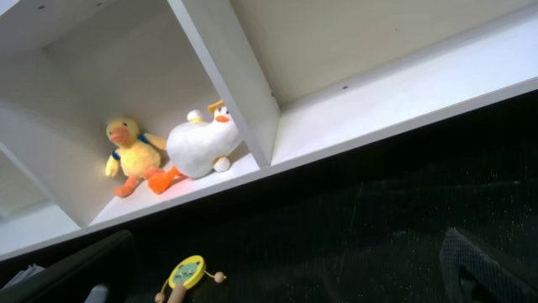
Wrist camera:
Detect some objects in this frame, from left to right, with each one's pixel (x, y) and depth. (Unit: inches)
- yellow duck plush toy: [136, 156]; 18.2 in
- yellow rattle drum: [192, 268]; 13.8 in
- white duck plush toy: [196, 147]; 13.8 in
- white shelf unit: [303, 82]; 18.4 in

